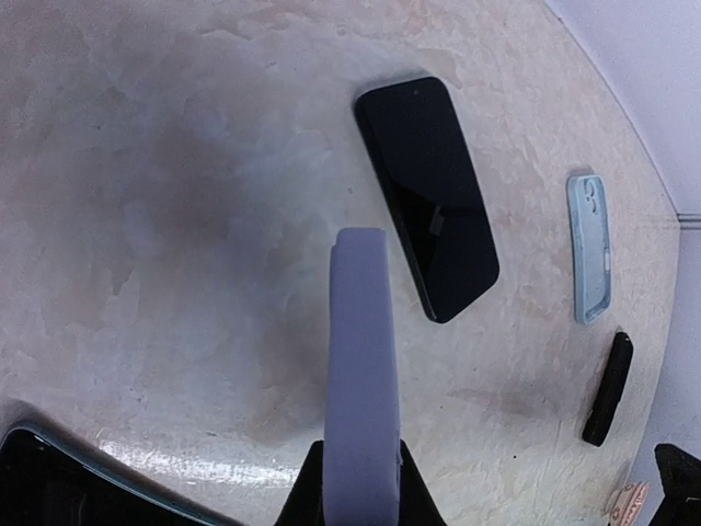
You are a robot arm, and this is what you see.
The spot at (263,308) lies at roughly 0.183 meters from the camera.
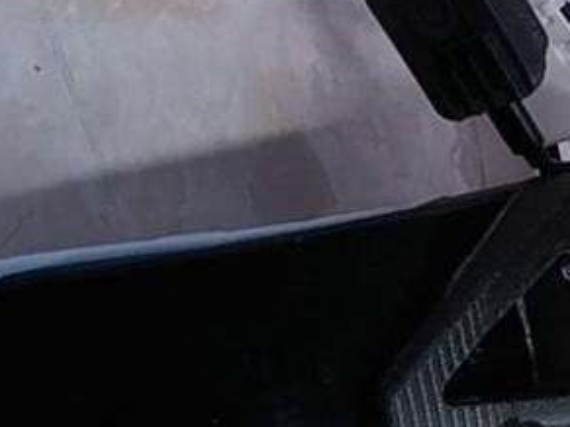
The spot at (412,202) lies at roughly 0.244 meters from the camera.
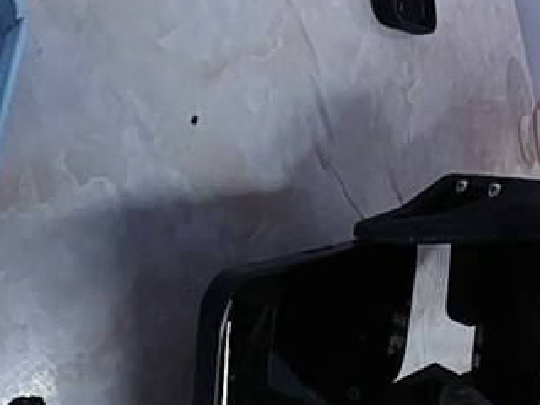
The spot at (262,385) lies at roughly 0.162 meters from the camera.
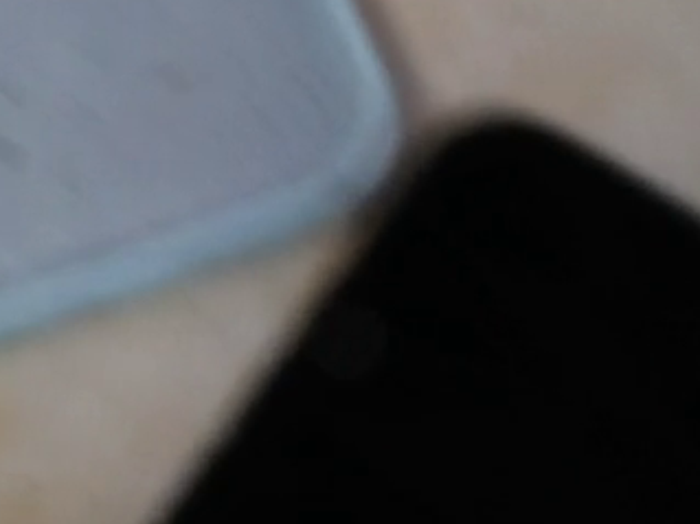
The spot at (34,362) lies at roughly 0.140 meters from the camera.
